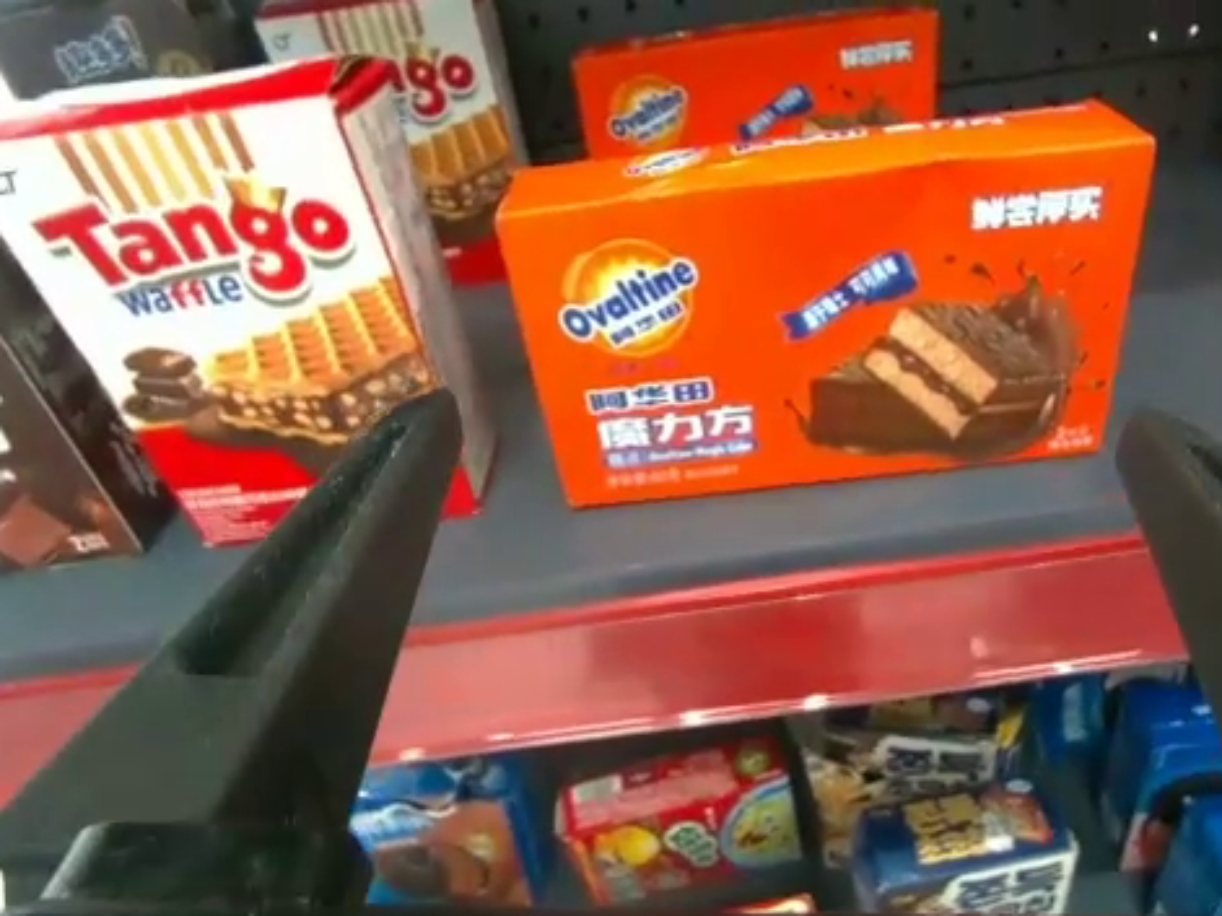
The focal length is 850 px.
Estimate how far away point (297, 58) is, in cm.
36.8
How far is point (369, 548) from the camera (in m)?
0.095
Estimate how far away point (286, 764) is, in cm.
7.7
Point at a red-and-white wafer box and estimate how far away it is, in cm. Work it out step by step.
Position in the image: (216, 286)
Opposite edges: (82, 350), (436, 257)
Apparent span = √((436 − 82)² + (350 − 257)²) = 366 px
Actual span ≈ 10.1 cm
Depth = focal length × actual span / apparent span = 850 × 10.1 / 366 = 23.5 cm
